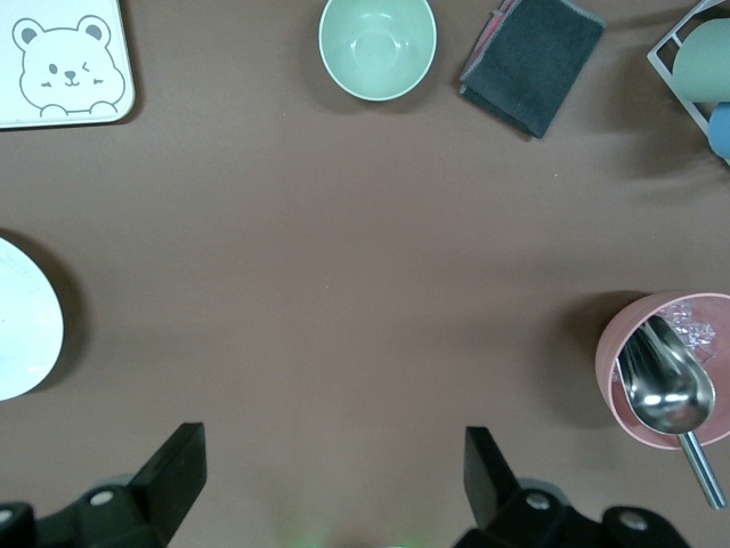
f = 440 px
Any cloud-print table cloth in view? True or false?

False

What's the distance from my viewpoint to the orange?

Not found

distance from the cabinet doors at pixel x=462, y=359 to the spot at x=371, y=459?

Not found

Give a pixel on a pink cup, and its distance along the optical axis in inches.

x=611, y=361, 19.9 inches

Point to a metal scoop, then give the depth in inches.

x=667, y=394, 21.1 inches

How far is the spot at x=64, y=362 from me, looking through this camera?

22.6 inches

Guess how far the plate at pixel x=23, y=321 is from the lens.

21.6 inches

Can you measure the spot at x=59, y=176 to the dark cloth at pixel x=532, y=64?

22.1 inches

